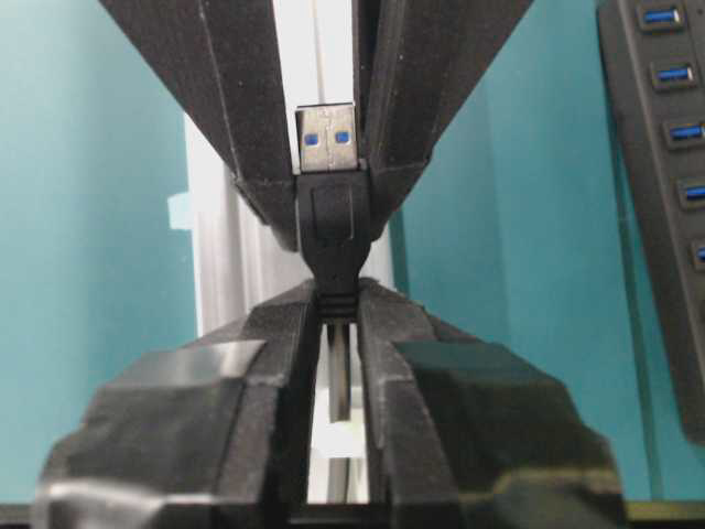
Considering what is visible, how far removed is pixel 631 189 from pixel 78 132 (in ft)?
0.643

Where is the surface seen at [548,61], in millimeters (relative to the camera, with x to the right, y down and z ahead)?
(74, -79, 263)

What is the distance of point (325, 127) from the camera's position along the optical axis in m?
0.154

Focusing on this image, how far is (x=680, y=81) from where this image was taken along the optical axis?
24.8cm

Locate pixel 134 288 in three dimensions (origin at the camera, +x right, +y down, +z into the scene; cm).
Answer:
(-7.1, 0.4, 23.8)

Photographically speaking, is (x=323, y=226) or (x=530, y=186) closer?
(x=323, y=226)

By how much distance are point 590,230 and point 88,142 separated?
178mm

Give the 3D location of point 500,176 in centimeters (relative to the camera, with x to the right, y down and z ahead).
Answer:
(5.5, -3.5, 25.6)

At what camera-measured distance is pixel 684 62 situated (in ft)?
0.819

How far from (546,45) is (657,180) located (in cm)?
6.4

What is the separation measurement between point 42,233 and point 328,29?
11.6 centimetres

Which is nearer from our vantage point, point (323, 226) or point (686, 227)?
point (323, 226)

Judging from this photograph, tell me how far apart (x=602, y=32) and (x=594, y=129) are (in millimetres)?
37

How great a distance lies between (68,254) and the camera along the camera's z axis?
237 millimetres

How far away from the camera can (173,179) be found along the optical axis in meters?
0.244

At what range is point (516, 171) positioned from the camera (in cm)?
25.7

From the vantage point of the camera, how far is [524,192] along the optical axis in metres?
0.256

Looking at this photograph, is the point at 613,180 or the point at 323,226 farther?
the point at 613,180

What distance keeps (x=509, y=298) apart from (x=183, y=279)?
0.112 m

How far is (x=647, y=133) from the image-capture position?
0.248 meters

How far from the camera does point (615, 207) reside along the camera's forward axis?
0.260 m
